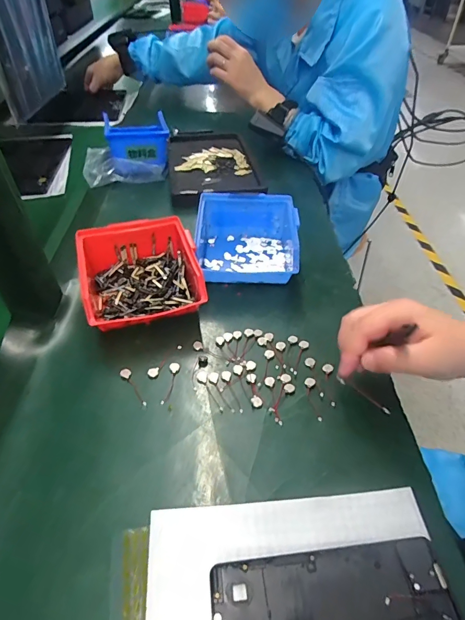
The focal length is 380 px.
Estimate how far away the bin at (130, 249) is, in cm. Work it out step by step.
Edges: (79, 291), (200, 268)
Real size ≈ 14.0 cm
Apparent size = sqrt((200 - 79)^2 + (291 - 268)^2) = 123 px
Distance from the camera = focal length * real size / apparent size = 380 * 14.0 / 123 = 43.3 cm
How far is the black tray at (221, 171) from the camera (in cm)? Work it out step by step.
Edges: (169, 189), (267, 189)
Real size ≈ 18.1 cm
Apparent size = 267 - 169 = 98 px
Distance from the camera = focal length * real size / apparent size = 380 * 18.1 / 98 = 70.2 cm
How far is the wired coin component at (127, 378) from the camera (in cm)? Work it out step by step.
Edges: (124, 368), (143, 406)
Real size ≈ 4.1 cm
Apparent size = sqrt((143 - 124)^2 + (406 - 368)^2) = 42 px
Distance from the camera = focal length * real size / apparent size = 380 * 4.1 / 42 = 37.1 cm
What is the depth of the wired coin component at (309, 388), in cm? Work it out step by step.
Edges: (310, 377), (318, 420)
Real size ≈ 4.1 cm
Apparent size = sqrt((318 - 310)^2 + (420 - 377)^2) = 44 px
Distance from the camera = focal length * real size / apparent size = 380 * 4.1 / 44 = 35.4 cm
